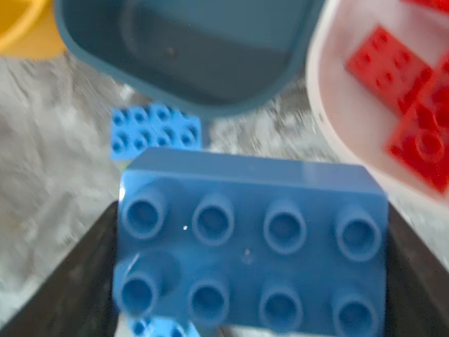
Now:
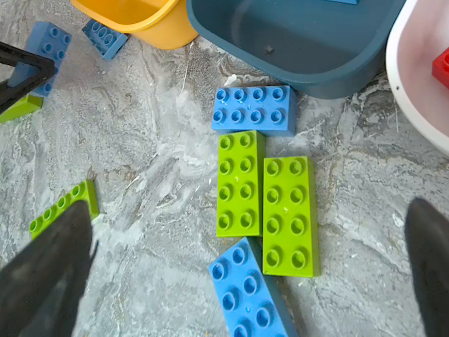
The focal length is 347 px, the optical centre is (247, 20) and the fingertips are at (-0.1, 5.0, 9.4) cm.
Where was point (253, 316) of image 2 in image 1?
out of view
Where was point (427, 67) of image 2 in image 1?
[341, 64]
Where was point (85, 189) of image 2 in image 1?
out of view
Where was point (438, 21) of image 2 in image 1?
[350, 12]
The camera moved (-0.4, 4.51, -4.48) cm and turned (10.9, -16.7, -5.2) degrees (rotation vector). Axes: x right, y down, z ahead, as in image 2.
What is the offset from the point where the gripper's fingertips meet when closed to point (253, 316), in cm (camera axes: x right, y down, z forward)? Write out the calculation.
Match in image 1: out of view, so can't triangulate
Depth ~ 19.8 cm
Right of the camera ~ 0.4 cm
Down from the camera ~ 15.9 cm
Offset = (right, down, depth) - fingertips = (0.4, 15.9, 19.8) - (-0.1, 5.0, 9.4) = (0.5, 10.9, 10.4) cm
Between the fingers? no
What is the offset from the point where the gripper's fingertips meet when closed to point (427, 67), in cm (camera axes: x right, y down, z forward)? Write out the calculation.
Match in image 1: (341, 64)
Lens distortion: small
Without the rotation = (341, 64) rotated by (-10.9, 16.7, 5.2) degrees = (462, 161)
Parallax in y = 161 - 67 = 94 px
Pixels from centre = 161 - 20 = 141 px
Depth = (focal length * move down - pixels from centre * move ahead) / parallax = (347 * 4.51 - 141 * (-4.48)) / 94 = (1564.97 - (-631.68)) / 94 = 2196.65 / 94 = 23.4 cm
Right of the camera ~ 12.3 cm
Down from the camera ~ 3.0 cm
Offset = (right, down, depth) - fingertips = (12.3, 3.0, 23.4) - (-0.1, 5.0, 9.4) = (12.4, -2.0, 14.0) cm
Between the fingers? no
